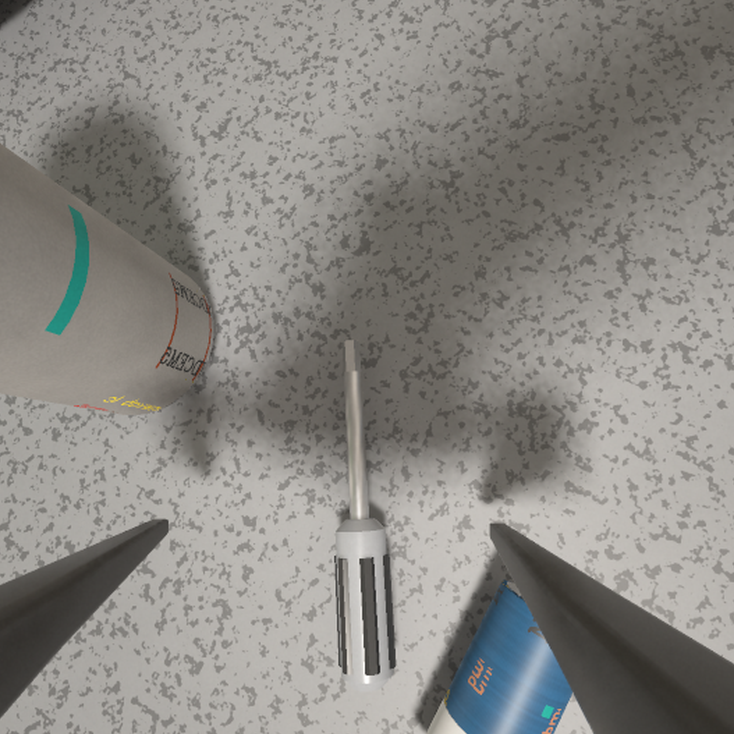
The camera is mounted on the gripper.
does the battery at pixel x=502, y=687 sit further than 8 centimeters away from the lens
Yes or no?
yes
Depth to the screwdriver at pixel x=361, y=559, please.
14.9 centimeters
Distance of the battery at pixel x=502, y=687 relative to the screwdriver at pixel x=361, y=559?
4.6 centimeters
